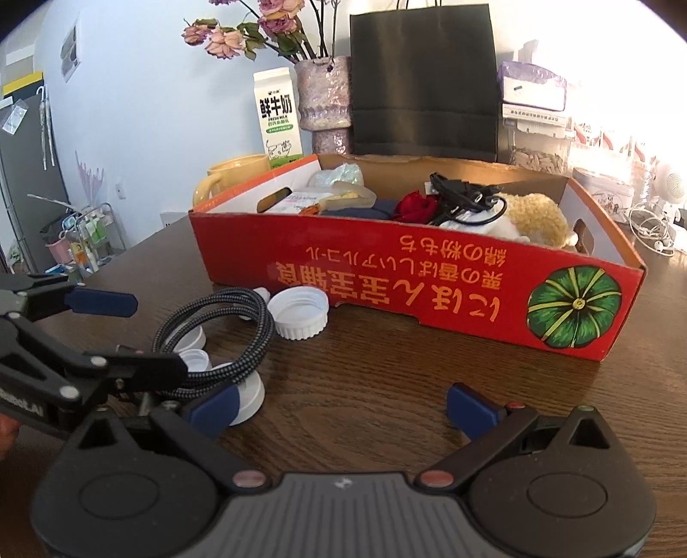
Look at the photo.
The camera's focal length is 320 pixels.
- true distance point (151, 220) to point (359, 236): 139.2 cm.
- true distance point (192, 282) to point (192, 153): 84.3 cm.
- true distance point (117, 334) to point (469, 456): 28.2 cm.
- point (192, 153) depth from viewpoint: 87.3 cm.
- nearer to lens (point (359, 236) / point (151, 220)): Point (359, 236).
